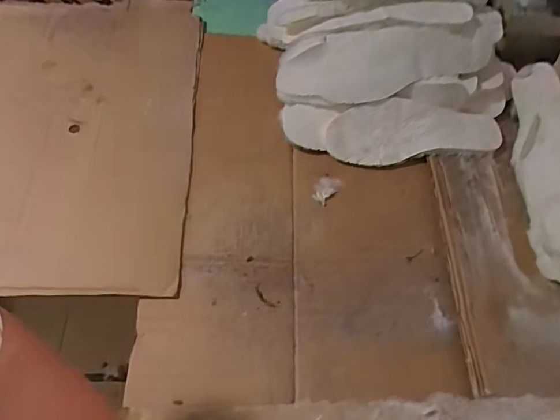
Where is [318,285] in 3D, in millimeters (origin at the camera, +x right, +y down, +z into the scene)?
(49, 94, 565)

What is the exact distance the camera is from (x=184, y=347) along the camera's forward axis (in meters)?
0.52

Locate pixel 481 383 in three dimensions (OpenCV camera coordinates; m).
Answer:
(0.227, 0.196, 0.511)

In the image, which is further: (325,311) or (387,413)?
(325,311)

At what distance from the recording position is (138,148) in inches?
21.48

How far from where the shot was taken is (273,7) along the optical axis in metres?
0.75

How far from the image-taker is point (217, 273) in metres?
0.56

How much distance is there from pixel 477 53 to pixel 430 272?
1.092ft

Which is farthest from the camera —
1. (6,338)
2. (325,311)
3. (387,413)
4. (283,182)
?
(283,182)

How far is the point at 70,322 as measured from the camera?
0.54 meters

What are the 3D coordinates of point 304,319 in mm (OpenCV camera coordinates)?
(29, 130, 539)

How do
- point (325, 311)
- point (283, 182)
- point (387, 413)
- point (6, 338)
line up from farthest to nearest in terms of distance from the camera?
point (283, 182) > point (325, 311) > point (387, 413) > point (6, 338)

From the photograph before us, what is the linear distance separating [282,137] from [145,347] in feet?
1.12

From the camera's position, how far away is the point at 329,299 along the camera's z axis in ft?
1.83

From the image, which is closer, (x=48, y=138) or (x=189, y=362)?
(x=189, y=362)

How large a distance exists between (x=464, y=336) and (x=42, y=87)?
28.21 inches

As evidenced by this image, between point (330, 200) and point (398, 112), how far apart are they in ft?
0.53

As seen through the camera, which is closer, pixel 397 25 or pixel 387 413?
pixel 387 413

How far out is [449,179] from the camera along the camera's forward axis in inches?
25.39

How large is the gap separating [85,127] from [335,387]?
50.4 centimetres

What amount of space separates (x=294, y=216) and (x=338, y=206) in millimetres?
63

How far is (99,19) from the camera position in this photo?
73.7 centimetres

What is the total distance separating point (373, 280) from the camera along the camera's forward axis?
57.5 cm
